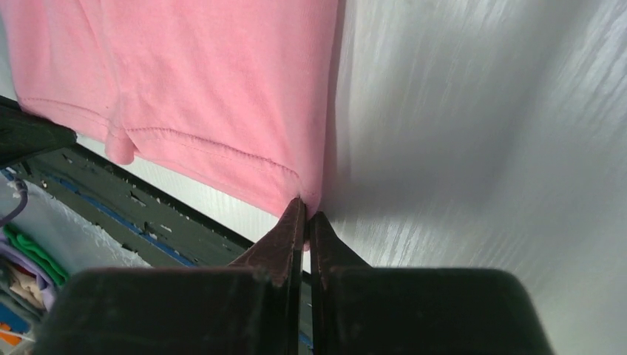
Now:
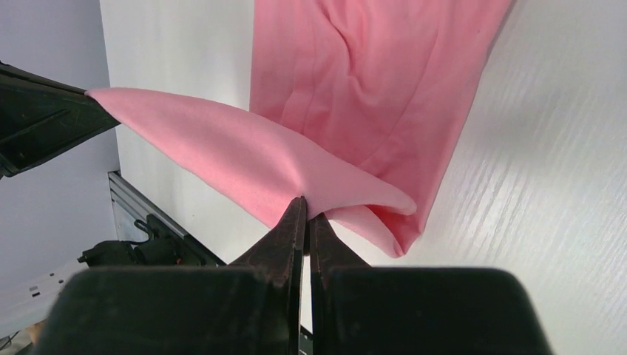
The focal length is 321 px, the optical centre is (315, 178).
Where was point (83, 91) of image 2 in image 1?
moved
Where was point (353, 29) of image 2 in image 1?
out of view
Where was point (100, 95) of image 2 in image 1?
moved
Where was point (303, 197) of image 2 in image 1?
moved
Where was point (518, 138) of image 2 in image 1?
out of view
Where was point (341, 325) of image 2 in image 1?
on the gripper
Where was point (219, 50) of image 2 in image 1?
out of view
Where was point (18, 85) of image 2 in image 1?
moved
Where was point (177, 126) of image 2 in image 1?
out of view
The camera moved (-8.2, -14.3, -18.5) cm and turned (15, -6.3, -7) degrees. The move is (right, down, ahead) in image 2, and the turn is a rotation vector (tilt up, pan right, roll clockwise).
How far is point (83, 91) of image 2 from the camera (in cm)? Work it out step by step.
Match in image 1: it moved, so can't triangulate
Estimated depth ≈ 23.8 cm
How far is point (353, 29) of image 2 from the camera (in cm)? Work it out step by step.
Match in image 1: out of view, so can't triangulate
Estimated depth ≈ 27.3 cm
